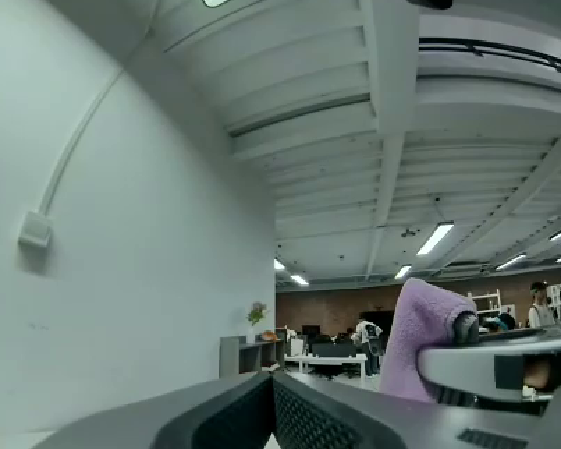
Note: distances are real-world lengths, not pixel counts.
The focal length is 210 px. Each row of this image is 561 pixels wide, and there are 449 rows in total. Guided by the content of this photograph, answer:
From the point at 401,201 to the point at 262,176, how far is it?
172.8 centimetres

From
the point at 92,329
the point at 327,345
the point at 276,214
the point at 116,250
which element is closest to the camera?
the point at 92,329

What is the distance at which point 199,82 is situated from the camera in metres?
1.270

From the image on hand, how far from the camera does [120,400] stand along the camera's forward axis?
1.497 ft

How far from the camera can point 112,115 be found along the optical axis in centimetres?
68.6

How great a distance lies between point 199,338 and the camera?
3.062ft

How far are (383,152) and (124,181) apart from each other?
1.843 metres

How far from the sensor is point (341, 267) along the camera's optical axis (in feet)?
15.521

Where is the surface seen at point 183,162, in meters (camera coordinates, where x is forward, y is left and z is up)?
(1.077, 0.511, 0.345)

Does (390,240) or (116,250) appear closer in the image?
(116,250)

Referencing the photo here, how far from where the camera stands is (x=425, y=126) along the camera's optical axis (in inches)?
51.53

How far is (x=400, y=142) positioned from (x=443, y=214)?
190.6 centimetres

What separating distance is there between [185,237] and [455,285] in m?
6.058

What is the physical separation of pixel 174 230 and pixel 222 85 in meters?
1.031

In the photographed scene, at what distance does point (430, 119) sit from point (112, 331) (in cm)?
204.6

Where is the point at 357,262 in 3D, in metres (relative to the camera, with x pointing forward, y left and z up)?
(4.497, -1.698, -0.806)

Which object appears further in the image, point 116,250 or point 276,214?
point 276,214

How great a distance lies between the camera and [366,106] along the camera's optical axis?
55.67 inches

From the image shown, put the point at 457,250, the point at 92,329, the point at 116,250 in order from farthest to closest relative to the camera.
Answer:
the point at 457,250 > the point at 116,250 > the point at 92,329

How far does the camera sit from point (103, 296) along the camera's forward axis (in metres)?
0.545

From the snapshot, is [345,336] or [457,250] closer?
[457,250]

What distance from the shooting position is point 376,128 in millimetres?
1371

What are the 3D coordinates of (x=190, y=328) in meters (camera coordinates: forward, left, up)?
(0.887, 0.441, -0.492)
